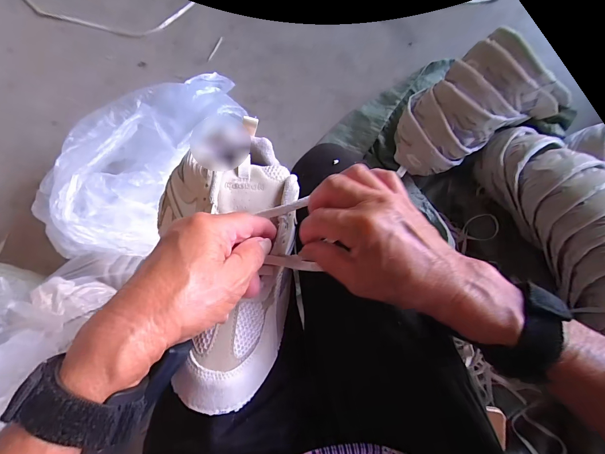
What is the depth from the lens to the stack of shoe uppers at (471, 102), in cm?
59.3
